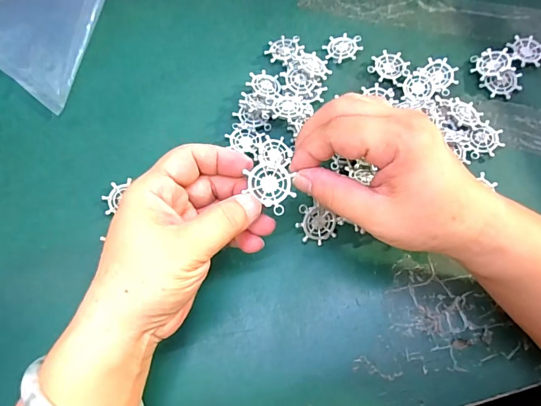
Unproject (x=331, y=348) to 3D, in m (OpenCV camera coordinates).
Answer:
(0.041, 0.097, 0.267)

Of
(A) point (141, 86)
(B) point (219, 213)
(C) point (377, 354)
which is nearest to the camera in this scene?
(B) point (219, 213)

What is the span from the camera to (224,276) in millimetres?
287

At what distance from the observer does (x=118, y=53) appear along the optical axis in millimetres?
358

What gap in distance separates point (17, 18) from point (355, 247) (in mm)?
369

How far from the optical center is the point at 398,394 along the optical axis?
0.848 feet

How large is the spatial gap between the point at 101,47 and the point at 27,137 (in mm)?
103

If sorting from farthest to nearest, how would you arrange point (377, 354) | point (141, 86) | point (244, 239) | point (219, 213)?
point (141, 86), point (377, 354), point (244, 239), point (219, 213)

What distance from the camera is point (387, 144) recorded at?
20.0cm

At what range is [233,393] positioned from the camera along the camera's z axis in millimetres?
260

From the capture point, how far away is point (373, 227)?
21.5 centimetres

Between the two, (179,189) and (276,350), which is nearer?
(179,189)

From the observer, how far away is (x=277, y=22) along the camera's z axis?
1.208ft

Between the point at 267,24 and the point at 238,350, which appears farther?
the point at 267,24

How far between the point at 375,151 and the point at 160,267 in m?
0.12

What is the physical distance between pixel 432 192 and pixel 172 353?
0.624ft

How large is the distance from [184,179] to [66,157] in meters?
0.15

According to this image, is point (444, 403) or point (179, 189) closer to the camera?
point (179, 189)

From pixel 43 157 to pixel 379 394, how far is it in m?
0.31

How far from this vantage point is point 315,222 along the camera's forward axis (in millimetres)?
289

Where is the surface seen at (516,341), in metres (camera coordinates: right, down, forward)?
(0.164, 0.092, 0.268)

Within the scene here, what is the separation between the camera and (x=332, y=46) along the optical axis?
35.1 cm

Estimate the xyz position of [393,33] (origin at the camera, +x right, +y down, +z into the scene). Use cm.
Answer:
(10.9, -15.1, 35.7)
